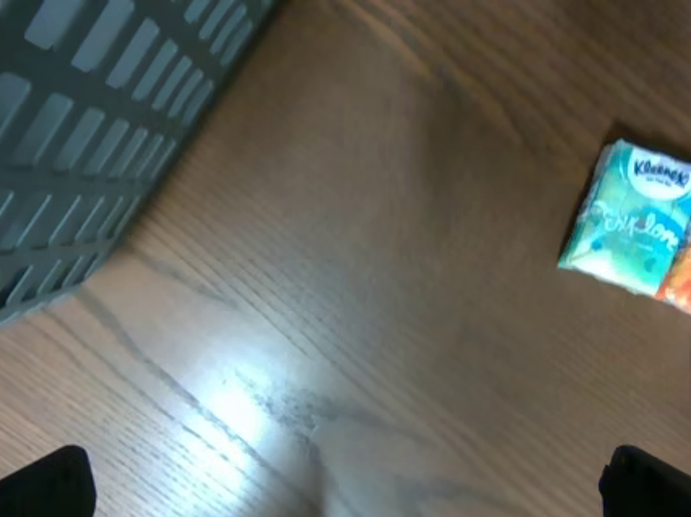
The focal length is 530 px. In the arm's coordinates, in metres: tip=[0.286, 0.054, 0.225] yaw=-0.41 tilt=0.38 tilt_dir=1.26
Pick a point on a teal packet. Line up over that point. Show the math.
Teal packet: at (648, 185)
Where the gripper would land: (354, 319)
Offset right in the picture ≈ 0.158 m
Offset up in the picture ≈ 0.078 m
Picture right, in the arm's axes = (cos(yaw), sin(yaw)) = (cos(-0.41), sin(-0.41)) = (0.917, -0.399)
Picture up, in the arm's axes = (-sin(yaw), cos(yaw)) = (0.399, 0.917)
Move = offset right × picture right + offset up × picture up = 0.158 × (0.917, -0.399) + 0.078 × (0.399, 0.917) = (0.176, 0.008) m
Target = tip + move = (0.286, 0.054) + (0.176, 0.008) = (0.462, 0.062) m
Length of the move = √(0.176² + 0.008²) = 0.176 m
Lined up already (within 0.02 m)? 0.176 ≥ 0.02, so no
